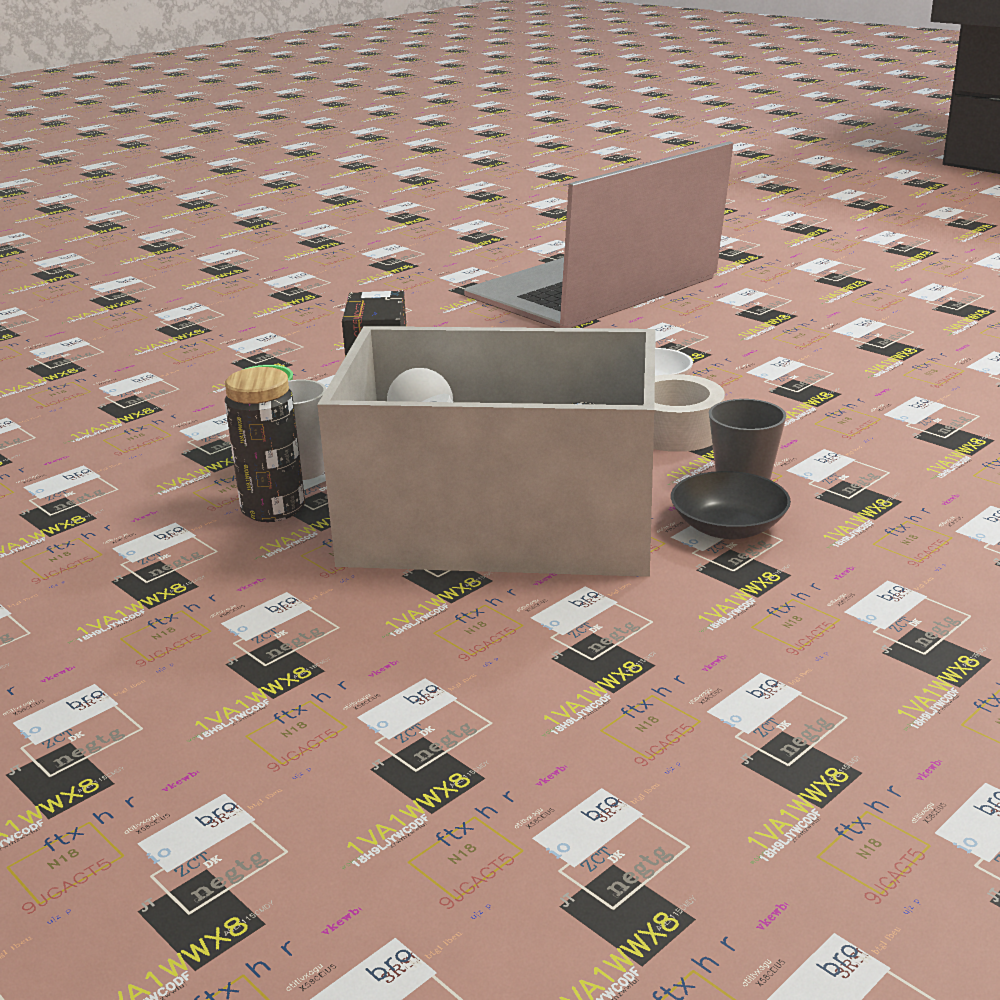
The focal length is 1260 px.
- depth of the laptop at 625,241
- 6 feet
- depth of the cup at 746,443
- 4 feet
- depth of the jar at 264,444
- 4 feet
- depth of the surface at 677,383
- 5 feet
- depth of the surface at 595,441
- 4 feet
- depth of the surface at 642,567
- 4 feet
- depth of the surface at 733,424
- 4 feet
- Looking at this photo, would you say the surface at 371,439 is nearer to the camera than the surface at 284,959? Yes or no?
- no
